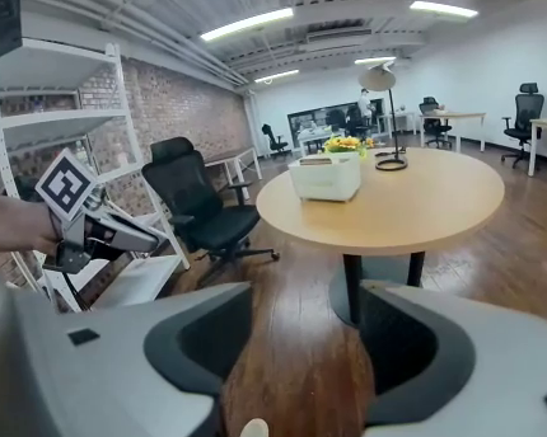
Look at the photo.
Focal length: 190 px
(1) which is deeper the box or pixel column 439, row 33
Solution: pixel column 439, row 33
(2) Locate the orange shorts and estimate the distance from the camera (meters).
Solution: I can't see the orange shorts here.
